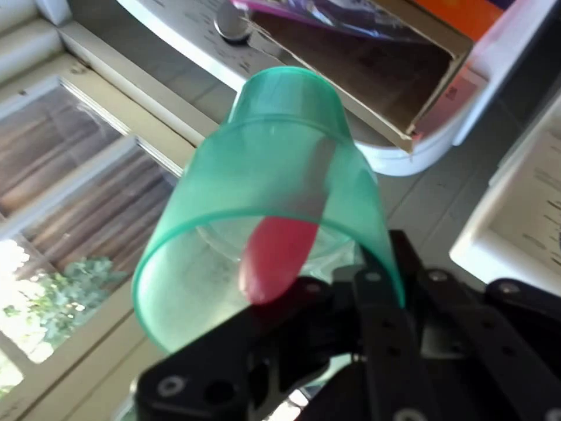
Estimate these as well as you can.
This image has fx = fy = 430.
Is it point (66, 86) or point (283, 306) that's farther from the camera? Point (66, 86), I'd say.
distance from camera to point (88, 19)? Depth: 101 cm.
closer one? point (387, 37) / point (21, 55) Looks like point (387, 37).
